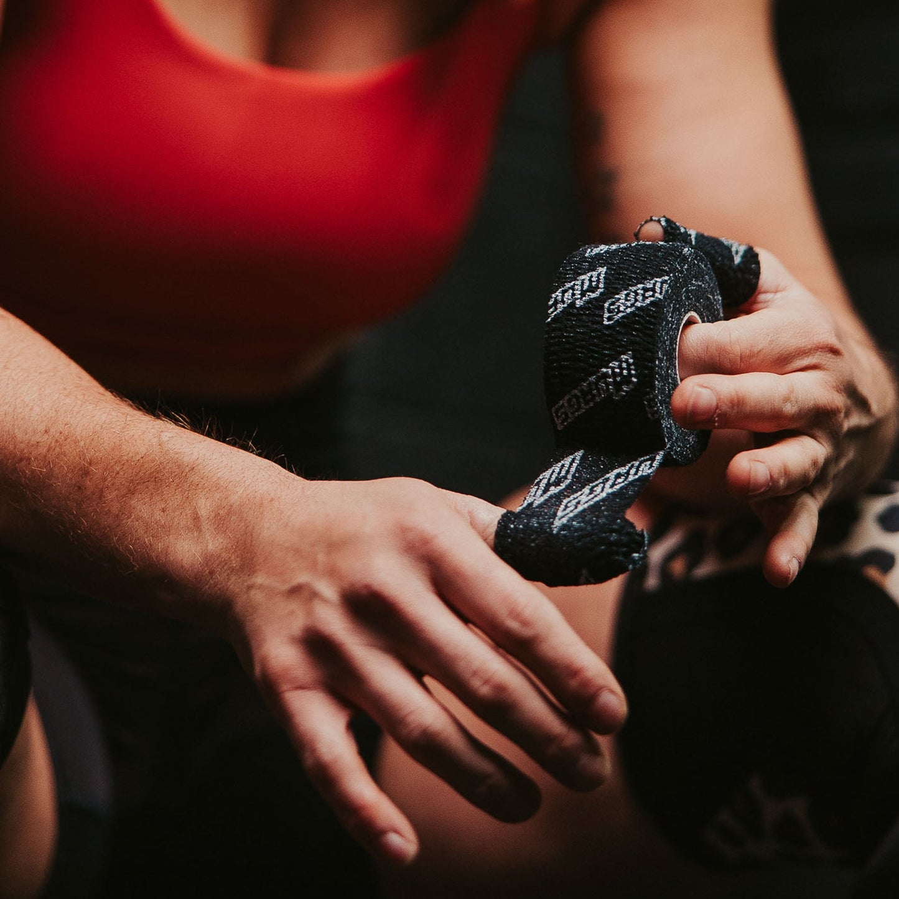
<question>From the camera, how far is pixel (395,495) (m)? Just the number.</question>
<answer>0.522</answer>
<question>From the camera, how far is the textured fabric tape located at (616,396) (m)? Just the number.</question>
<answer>0.556</answer>
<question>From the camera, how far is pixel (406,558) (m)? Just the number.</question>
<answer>0.513</answer>
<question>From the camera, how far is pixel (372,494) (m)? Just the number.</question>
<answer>0.526</answer>
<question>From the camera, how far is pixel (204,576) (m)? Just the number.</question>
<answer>0.540</answer>
